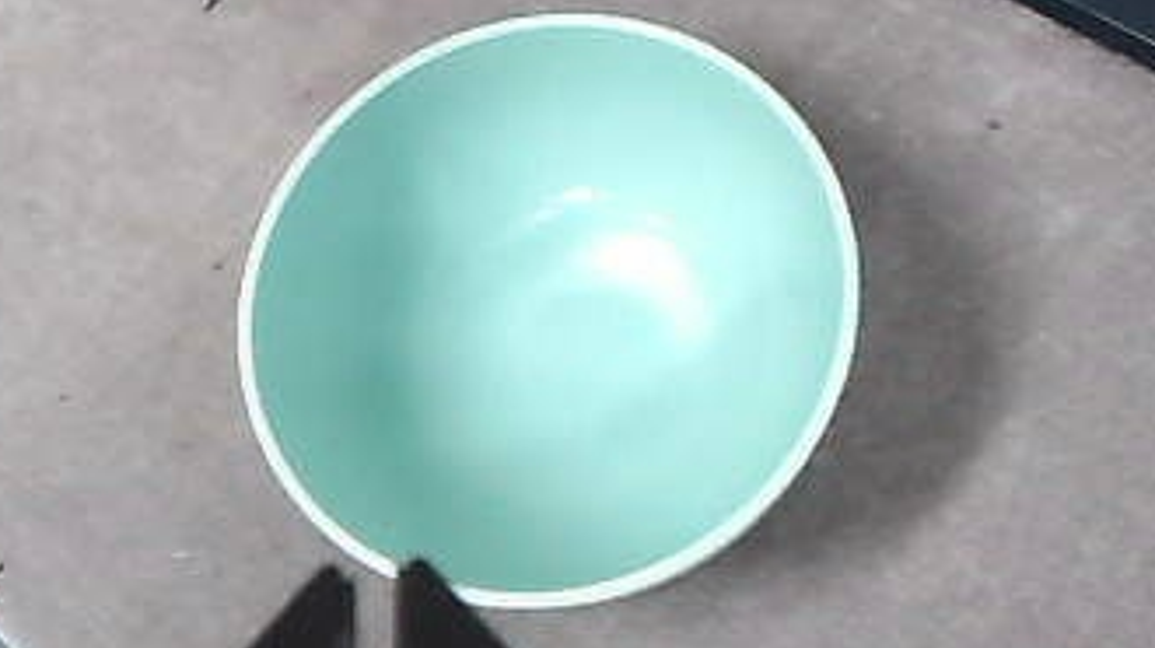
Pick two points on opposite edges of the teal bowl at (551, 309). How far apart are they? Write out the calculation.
Actual size ≈ 11.8 cm
Edge pixels: (239, 311), (855, 311)
Apparent size = 855 - 239 = 616 px
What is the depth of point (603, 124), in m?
0.336
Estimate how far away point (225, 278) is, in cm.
38.8
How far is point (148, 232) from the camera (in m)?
0.400
